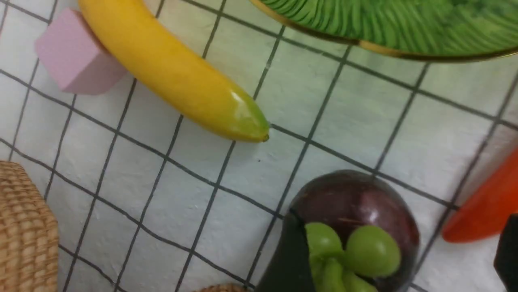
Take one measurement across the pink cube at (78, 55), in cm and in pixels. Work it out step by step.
True size ~ 3.8 cm
Opposite edges: (52, 77), (98, 40)
Apparent size = sqrt((98 - 52)**2 + (77 - 40)**2) = 59 px
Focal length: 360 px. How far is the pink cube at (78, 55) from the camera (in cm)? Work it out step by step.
Depth = focal length * true size / apparent size = 360 * 3.8 / 59 = 23.2 cm
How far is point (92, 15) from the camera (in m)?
0.218
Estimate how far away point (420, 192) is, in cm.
19.5
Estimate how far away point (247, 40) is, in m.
0.223
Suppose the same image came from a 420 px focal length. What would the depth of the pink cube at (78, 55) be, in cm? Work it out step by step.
Depth = focal length * true size / apparent size = 420 * 3.8 / 59 = 27.1 cm
